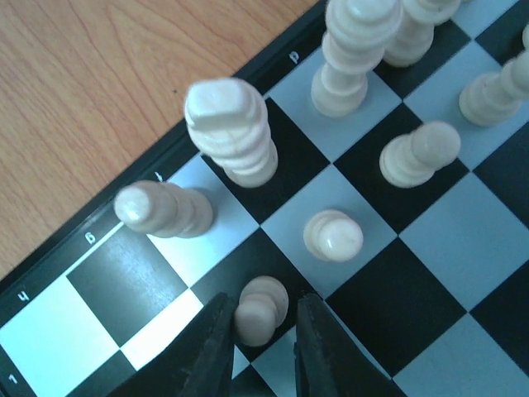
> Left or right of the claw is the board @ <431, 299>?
Right.
